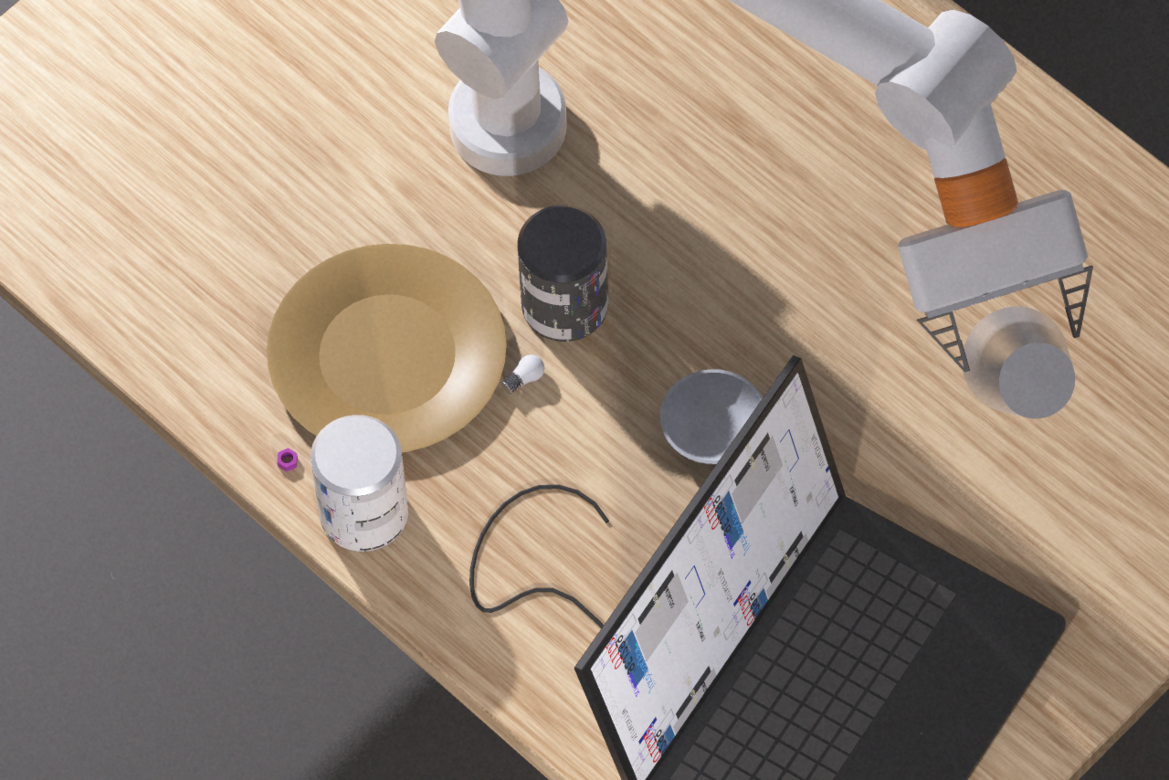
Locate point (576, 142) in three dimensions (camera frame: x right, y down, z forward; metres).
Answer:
(-0.007, -0.214, 4.176)

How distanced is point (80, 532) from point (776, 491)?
3.359 feet

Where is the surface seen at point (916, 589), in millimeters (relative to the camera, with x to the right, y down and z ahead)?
(272, 163, 3952)

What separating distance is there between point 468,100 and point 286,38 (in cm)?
18.8

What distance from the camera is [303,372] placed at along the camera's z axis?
13.332 ft

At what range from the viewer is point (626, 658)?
3.768 metres

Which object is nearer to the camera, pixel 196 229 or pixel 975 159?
pixel 975 159

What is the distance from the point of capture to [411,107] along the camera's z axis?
13.768 ft

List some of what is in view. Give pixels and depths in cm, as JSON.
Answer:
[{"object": "bulb", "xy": [524, 374], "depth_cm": 404.8}]

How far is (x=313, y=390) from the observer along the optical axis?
4.056m

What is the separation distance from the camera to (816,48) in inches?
149.63

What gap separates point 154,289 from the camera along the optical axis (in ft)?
13.504

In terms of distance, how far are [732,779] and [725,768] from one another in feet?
0.037

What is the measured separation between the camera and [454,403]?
4.045m

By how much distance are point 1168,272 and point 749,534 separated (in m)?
0.482

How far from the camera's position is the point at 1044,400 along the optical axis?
3822 millimetres

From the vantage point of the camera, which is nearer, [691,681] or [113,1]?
[691,681]
